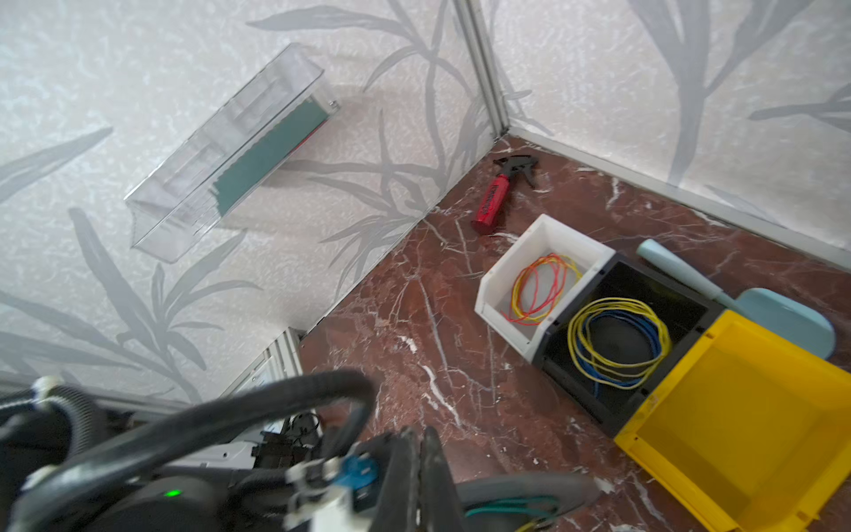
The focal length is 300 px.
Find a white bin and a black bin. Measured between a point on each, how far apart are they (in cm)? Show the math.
White bin: at (548, 237), depth ≈ 49.3 cm
Black bin: at (681, 307), depth ≈ 36.4 cm
Offset across the image ≈ 13.9 cm
Depth offset = 49.3 − 36.4 = 12.9 cm
Straight-line distance = √(offset across the image² + depth offset²) = √(13.9² + 12.9²) = 19.0 cm
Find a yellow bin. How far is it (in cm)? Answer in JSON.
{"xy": [737, 433], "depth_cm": 33.3}
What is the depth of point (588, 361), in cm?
40.2
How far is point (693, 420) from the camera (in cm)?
35.2
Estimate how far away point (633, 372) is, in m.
0.399
